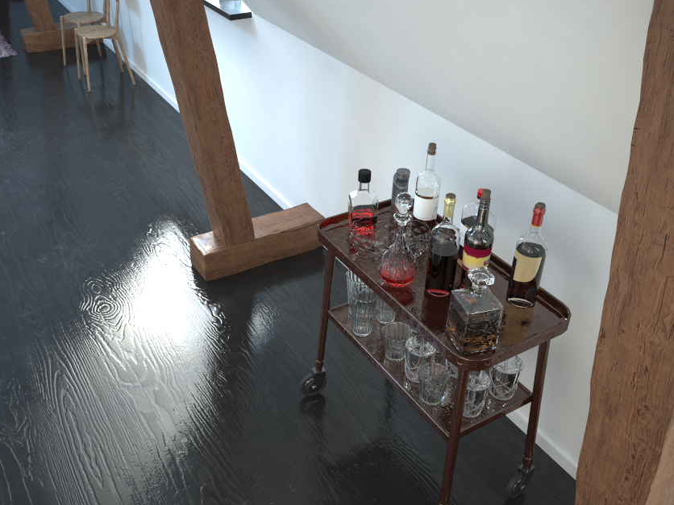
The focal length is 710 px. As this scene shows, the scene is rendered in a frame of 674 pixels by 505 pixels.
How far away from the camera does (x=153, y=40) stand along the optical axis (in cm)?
486

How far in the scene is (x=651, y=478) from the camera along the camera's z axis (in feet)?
4.03

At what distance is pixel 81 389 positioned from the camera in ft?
8.66

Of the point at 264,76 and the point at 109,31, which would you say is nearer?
the point at 264,76

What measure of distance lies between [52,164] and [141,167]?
518 millimetres

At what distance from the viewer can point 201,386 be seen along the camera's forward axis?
2672mm

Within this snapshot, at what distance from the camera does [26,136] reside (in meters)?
4.41

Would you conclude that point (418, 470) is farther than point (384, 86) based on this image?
No

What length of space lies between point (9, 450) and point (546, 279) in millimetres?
1849

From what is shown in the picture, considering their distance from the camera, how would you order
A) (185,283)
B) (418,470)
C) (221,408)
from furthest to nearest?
(185,283)
(221,408)
(418,470)

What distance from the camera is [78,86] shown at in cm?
513

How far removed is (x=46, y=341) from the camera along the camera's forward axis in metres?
2.85

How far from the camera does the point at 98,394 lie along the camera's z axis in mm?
2622

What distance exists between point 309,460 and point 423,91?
50.3 inches

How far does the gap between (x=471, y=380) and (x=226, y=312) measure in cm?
130

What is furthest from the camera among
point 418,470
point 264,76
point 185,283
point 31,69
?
point 31,69

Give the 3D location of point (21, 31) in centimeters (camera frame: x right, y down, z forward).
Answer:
(-254, -179, 569)

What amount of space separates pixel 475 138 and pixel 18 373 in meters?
1.89

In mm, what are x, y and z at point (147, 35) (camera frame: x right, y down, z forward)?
(-1328, -1516, 4949)

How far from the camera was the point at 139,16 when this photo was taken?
4.97 metres

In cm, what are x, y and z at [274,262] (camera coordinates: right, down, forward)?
(-29, 5, 335)

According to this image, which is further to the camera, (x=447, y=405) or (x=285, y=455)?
(x=285, y=455)

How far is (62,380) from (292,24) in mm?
1695
